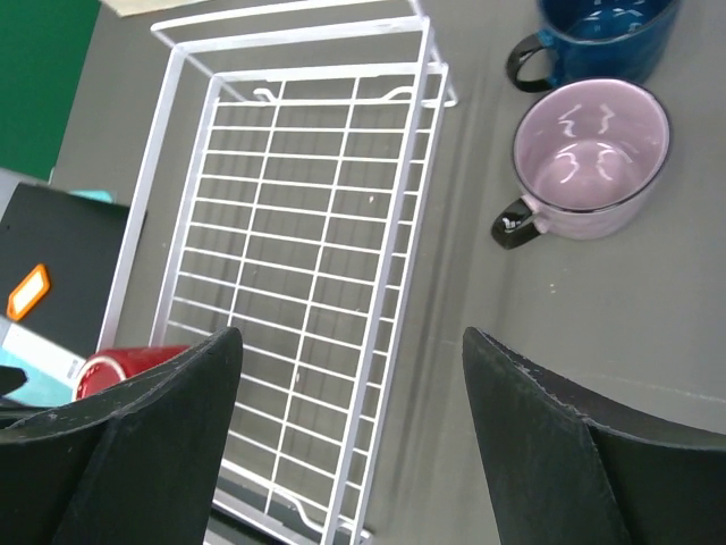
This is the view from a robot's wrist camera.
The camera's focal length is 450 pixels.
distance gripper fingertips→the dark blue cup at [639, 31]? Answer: 27.5 cm
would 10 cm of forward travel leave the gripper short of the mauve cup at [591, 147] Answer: Yep
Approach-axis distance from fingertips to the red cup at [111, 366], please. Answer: 9.3 cm
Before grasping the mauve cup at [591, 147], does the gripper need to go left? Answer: Nope
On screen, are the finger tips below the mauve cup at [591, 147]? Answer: Yep
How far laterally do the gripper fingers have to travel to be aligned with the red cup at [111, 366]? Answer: 19.8 cm to the left
